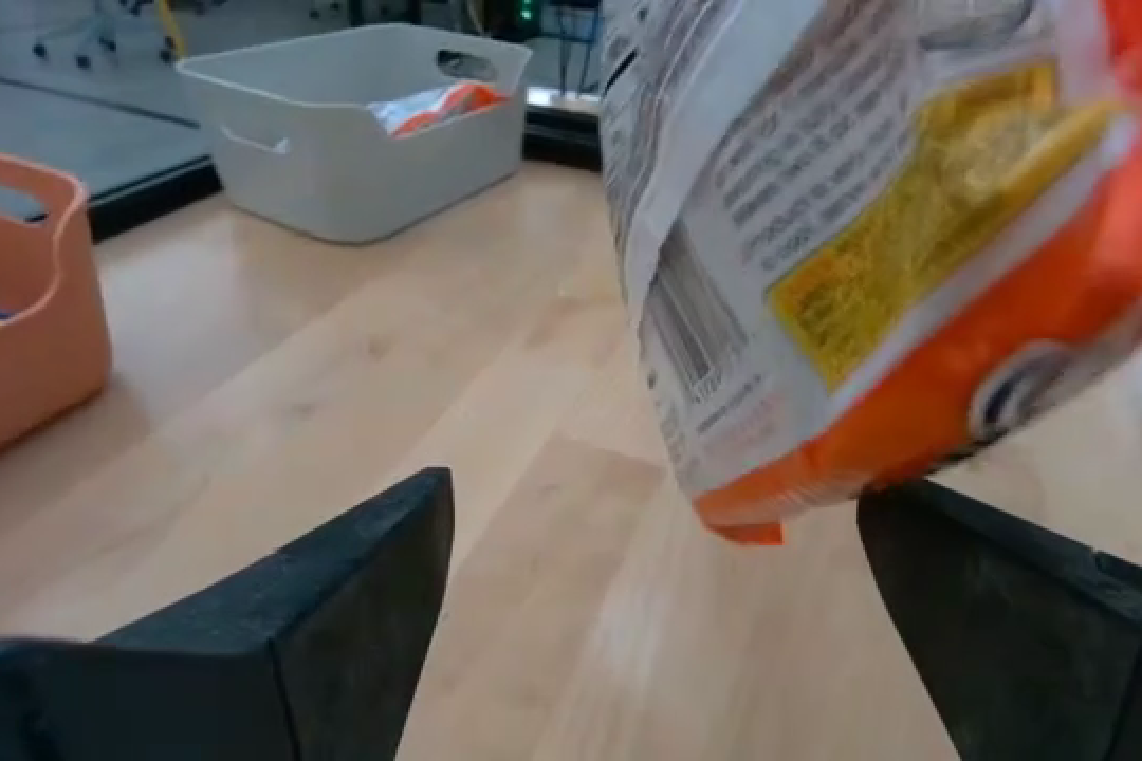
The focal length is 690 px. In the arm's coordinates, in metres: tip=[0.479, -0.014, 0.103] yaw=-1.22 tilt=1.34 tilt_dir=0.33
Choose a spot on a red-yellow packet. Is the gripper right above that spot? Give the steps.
Red-yellow packet: pixel (935, 187)
Going straight down, the gripper lands at: (658, 506)
Error right in the picture ≈ 0.017 m
Error up in the picture ≈ -0.019 m, ignoring height (the point only appears above the landing spot because of the viewpoint)
Picture right, in the arm's axes = (cos(yaw), sin(yaw)) = (cos(-1.22), sin(-1.22)) = (0.344, -0.939)
Picture up, in the arm's axes = (-sin(yaw), cos(yaw)) = (0.939, 0.344)
Move = error right × picture right + error up × picture up = 0.017 × (0.344, -0.939) + (-0.019) × (0.939, 0.344) = (-0.012, -0.022) m
Target = tip + move = (0.479, -0.014) + (-0.012, -0.022) = (0.467, -0.036) m
Length of the move = √((-0.012)² + (-0.022)²) = 0.025 m
Lined up (within 0.02 m)? 0.025 ≥ 0.02, so no
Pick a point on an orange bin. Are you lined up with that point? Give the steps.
Orange bin: pixel (9, 265)
Going straight down, the gripper lands at: (658, 506)
Error right in the picture ≈ -0.259 m
Error up in the picture ≈ 0.191 m
Picture right, in the arm's axes = (cos(yaw), sin(yaw)) = (cos(-1.22), sin(-1.22)) = (0.344, -0.939)
Picture up, in the arm's axes = (-sin(yaw), cos(yaw)) = (0.939, 0.344)
Move = error right × picture right + error up × picture up = -0.259 × (0.344, -0.939) + 0.191 × (0.939, 0.344) = (0.090, 0.309) m
Target = tip + move = (0.479, -0.014) + (0.090, 0.309) = (0.569, 0.295) m
Length of the move = √(0.090² + 0.309²) = 0.322 m
Lined up (within 0.02 m)? 0.322 ≥ 0.02, so no
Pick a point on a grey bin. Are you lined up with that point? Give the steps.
Grey bin: pixel (320, 172)
Going straight down, the gripper lands at: (658, 506)
Error right in the picture ≈ -0.158 m
Error up in the picture ≈ 0.294 m
Picture right, in the arm's axes = (cos(yaw), sin(yaw)) = (cos(-1.22), sin(-1.22)) = (0.344, -0.939)
Picture up, in the arm's axes = (-sin(yaw), cos(yaw)) = (0.939, 0.344)
Move = error right × picture right + error up × picture up = -0.158 × (0.344, -0.939) + 0.294 × (0.939, 0.344) = (0.222, 0.249) m
Target = tip + move = (0.479, -0.014) + (0.222, 0.249) = (0.701, 0.235) m
Length of the move = √(0.222² + 0.249²) = 0.334 m
Lined up (within 0.02 m)? 0.334 ≥ 0.02, so no
